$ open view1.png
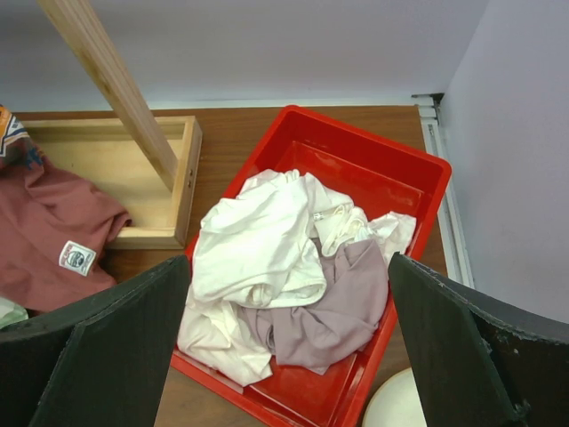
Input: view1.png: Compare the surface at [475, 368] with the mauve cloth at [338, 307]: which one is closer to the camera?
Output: the surface at [475, 368]
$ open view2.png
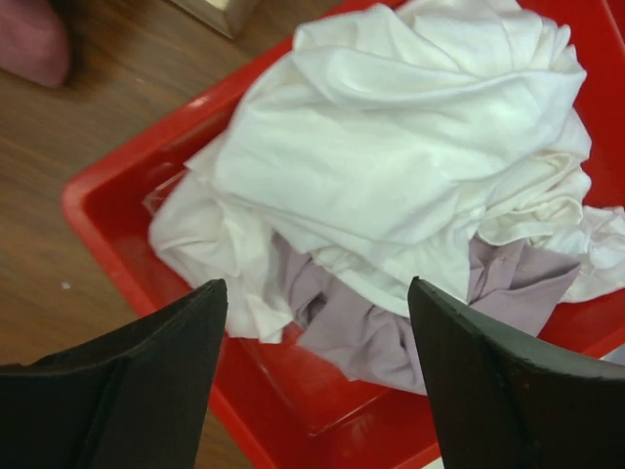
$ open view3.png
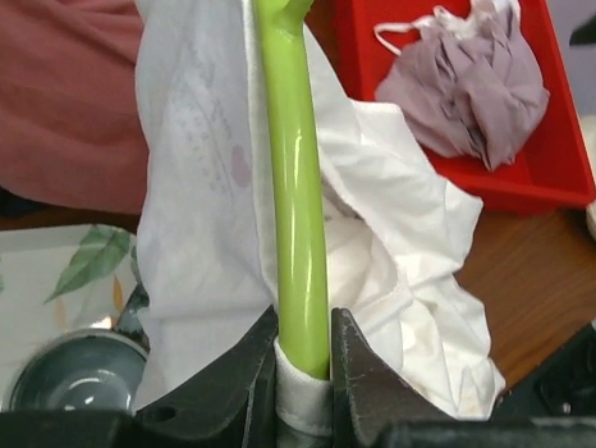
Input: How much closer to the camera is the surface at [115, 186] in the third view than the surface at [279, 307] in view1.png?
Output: 8.7 cm
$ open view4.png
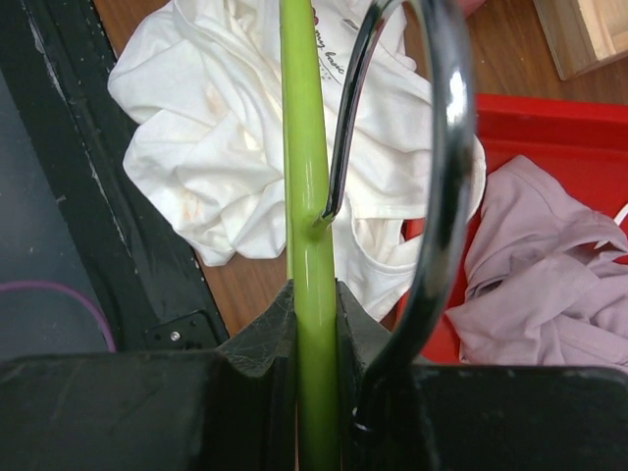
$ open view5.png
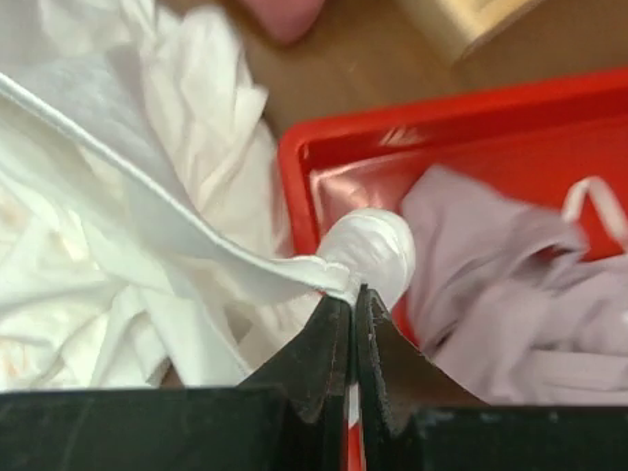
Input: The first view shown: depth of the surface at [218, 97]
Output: 73.2 cm
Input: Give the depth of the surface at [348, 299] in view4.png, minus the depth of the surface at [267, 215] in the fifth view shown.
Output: -21.7 cm
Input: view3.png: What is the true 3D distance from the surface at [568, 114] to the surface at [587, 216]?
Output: 12.8 cm
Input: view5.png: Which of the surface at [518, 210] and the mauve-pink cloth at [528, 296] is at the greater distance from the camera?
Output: the surface at [518, 210]
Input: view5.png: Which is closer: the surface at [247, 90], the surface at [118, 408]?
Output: the surface at [118, 408]
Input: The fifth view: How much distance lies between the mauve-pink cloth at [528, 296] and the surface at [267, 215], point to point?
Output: 16.4 cm
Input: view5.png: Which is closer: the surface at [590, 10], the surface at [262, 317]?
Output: the surface at [262, 317]
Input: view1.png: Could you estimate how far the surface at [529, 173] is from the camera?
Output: 44.3 cm
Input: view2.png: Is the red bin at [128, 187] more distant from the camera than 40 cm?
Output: no
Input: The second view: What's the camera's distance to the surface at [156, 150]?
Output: 22.8 cm
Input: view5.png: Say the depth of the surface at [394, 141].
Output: 37.0 cm
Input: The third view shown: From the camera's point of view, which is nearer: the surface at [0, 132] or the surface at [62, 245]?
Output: the surface at [0, 132]
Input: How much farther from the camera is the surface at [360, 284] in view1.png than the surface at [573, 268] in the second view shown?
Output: 20.1 cm
